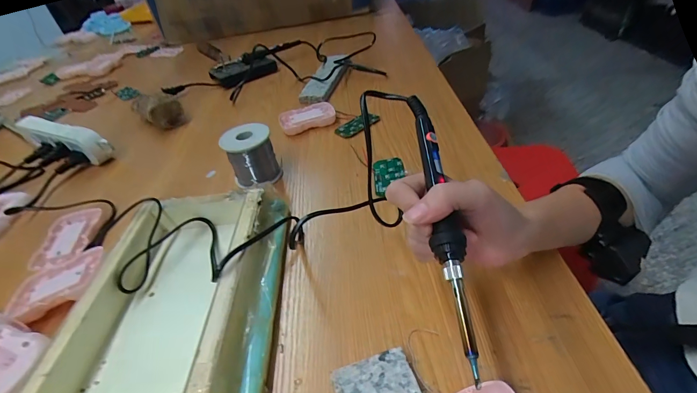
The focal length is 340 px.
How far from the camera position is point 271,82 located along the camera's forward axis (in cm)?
71.5

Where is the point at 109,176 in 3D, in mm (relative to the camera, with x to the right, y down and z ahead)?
(-381, -32, 544)

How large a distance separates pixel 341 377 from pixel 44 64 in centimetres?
129.3

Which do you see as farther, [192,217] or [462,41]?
[462,41]

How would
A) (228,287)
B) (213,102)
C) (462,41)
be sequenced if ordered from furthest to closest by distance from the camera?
(462,41) → (213,102) → (228,287)

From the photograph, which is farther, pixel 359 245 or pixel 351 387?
pixel 359 245

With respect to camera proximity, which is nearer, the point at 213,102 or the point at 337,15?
the point at 213,102

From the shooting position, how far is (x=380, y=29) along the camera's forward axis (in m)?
0.925

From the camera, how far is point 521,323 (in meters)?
0.265

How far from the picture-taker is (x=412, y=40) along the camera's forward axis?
1106 mm

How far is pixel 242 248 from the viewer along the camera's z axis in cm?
30.3

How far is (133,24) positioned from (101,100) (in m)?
0.713

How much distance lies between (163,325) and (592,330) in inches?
13.67

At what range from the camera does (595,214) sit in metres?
0.301

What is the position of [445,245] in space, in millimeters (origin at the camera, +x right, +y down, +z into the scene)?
(61, 31, 212)

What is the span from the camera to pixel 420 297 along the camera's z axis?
0.964ft

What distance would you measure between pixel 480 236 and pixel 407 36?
0.999 meters

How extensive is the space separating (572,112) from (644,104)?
1.162 ft

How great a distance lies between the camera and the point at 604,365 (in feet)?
0.777

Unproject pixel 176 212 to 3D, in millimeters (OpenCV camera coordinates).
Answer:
(-188, 17, 373)

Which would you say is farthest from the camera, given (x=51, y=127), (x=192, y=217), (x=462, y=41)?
(x=462, y=41)

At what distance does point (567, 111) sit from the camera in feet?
6.076

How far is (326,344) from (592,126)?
6.421ft
